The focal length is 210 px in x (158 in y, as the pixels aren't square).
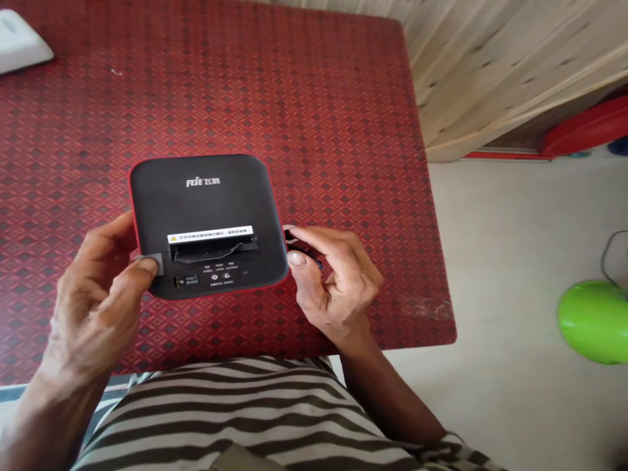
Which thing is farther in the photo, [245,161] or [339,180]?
[339,180]

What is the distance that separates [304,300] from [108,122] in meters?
0.373

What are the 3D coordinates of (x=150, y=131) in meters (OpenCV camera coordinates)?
(-0.216, -0.189, 0.231)

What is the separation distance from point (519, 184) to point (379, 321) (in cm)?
191.9

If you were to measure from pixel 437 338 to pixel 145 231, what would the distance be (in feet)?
1.404

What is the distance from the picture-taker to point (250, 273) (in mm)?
170

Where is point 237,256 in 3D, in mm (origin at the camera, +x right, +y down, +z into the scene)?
(-66, 24, 171)

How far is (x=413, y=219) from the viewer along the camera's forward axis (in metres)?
0.381

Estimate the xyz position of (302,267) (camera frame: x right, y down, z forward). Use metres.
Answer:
(-0.011, 0.033, 0.173)

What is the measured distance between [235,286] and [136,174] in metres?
0.149

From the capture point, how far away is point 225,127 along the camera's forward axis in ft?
0.900

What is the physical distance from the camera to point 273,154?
298 mm

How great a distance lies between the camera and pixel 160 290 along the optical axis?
5.50 inches

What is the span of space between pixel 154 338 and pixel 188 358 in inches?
2.04

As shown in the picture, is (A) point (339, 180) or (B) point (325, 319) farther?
(A) point (339, 180)

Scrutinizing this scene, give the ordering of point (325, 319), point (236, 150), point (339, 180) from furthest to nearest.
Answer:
point (339, 180)
point (236, 150)
point (325, 319)

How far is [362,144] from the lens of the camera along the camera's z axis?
0.362m

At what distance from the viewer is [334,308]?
0.190 meters

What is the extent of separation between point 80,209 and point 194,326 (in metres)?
0.239

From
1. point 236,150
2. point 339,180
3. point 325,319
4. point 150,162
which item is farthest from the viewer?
point 339,180

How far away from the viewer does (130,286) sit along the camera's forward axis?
11.0 centimetres

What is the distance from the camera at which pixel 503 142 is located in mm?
1718
